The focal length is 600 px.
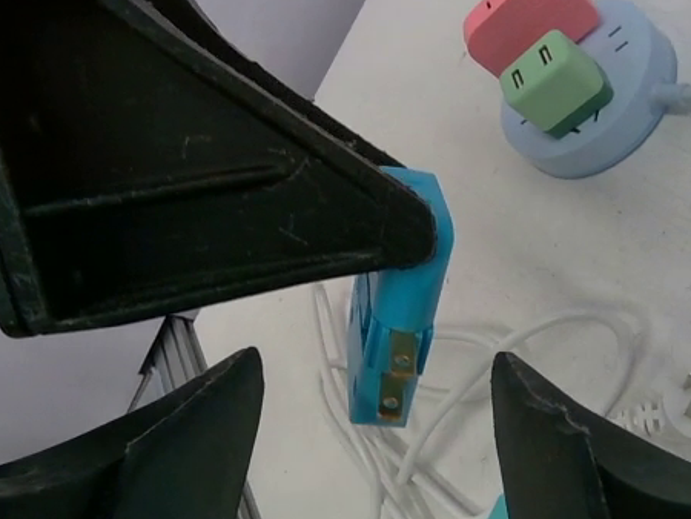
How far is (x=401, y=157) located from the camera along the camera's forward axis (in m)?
0.51

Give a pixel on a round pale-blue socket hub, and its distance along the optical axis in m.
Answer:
(619, 123), 0.312 m

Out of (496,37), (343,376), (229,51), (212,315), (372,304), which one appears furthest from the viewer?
(212,315)

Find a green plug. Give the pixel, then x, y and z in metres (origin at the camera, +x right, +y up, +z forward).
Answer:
[555,83], at (0.106, 0.089, 0.300)

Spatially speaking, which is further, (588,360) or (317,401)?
(317,401)

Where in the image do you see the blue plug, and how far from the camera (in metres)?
(398, 307), 0.141 metres

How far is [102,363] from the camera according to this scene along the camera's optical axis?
806mm

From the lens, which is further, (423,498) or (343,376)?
(343,376)

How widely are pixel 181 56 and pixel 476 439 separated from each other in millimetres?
297

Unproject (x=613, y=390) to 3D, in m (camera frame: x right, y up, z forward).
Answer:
(0.135, -0.066, 0.289)

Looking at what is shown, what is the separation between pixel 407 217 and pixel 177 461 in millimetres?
66

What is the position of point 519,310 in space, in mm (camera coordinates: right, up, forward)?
(106, -31, 356)

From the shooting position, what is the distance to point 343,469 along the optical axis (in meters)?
0.44

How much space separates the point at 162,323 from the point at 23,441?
233 mm

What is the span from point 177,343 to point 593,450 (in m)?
0.75

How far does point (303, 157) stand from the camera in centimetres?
12.4

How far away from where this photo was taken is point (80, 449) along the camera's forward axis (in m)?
0.09

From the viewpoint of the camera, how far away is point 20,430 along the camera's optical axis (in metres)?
0.79

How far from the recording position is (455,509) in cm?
33.9

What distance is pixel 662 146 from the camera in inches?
12.32

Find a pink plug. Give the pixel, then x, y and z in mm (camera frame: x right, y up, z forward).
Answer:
(527, 6), at (98, 136, 323)
